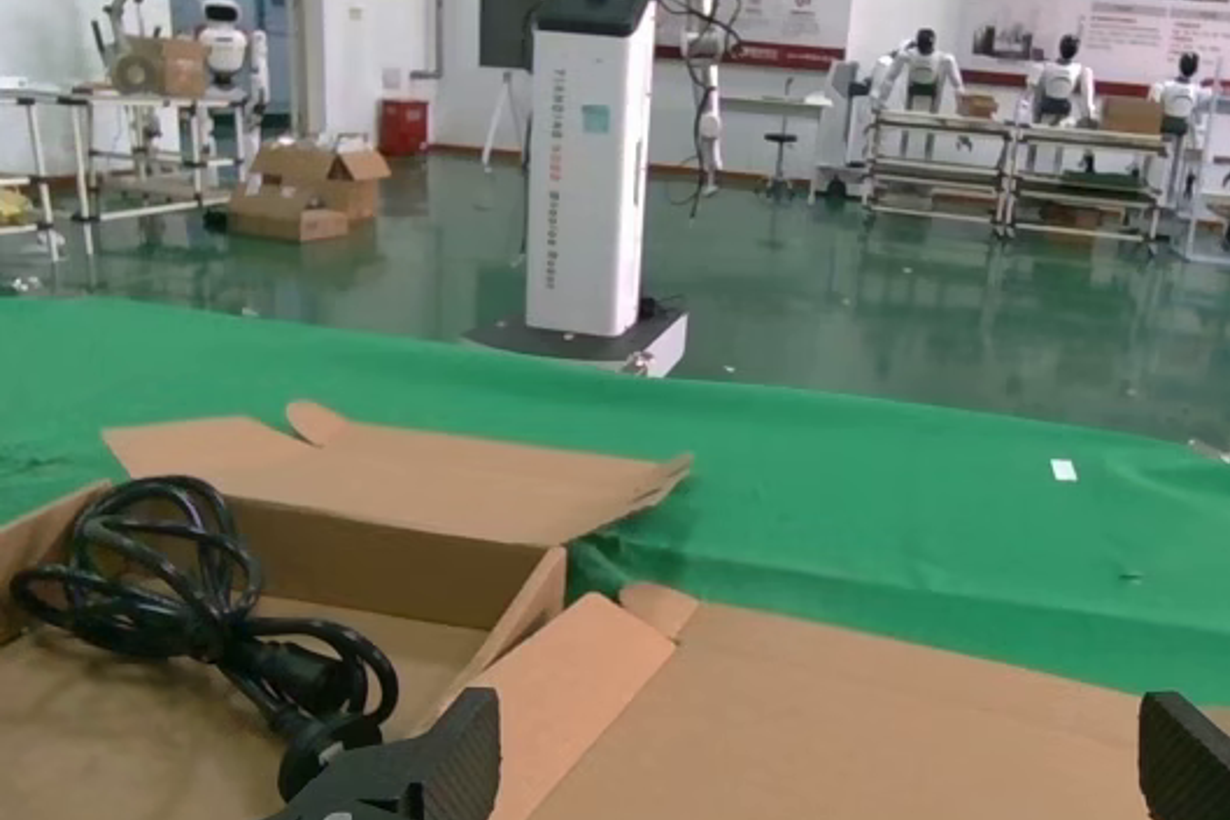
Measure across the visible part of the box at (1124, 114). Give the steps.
True size ≈ 39.3 cm
Edge pixels: (1101, 112), (1162, 118)
Size in pixels = sqrt((1162 - 1101)^2 + (118 - 112)^2) = 61 px
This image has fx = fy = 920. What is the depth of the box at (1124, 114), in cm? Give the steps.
Distance from the camera = focal length * true size / size in pixels = 920 * 39.3 / 61 = 592.7 cm
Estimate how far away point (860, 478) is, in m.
0.66
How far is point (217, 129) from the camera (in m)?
4.96
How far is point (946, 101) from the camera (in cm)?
645.9
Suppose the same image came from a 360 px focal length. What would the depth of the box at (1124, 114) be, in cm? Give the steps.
Distance from the camera = focal length * true size / size in pixels = 360 * 39.3 / 61 = 231.9 cm
